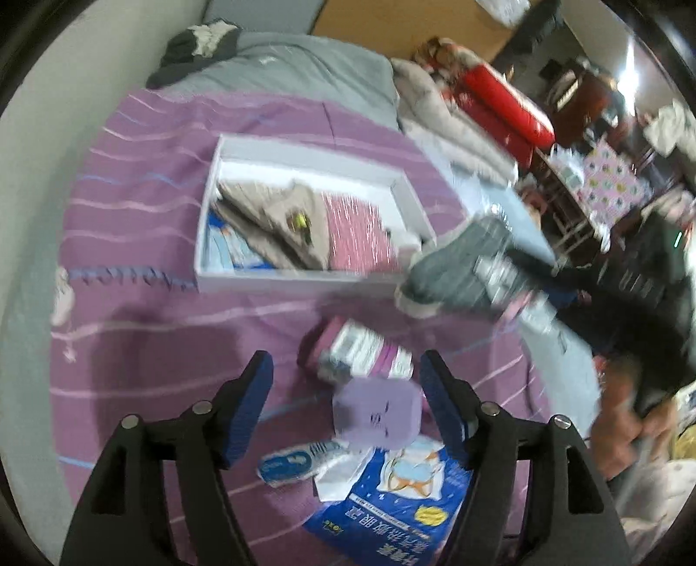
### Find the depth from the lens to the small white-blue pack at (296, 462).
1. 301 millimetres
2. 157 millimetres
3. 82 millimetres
2.

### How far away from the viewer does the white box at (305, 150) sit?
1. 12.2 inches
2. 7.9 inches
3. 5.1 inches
1.

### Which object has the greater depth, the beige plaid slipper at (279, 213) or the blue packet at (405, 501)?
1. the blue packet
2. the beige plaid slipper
2.

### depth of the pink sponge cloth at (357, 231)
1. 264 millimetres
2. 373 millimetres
1.

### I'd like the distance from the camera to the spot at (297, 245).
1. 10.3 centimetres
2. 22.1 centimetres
2.

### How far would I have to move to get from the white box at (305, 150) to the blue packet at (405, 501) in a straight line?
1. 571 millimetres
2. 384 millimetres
2.

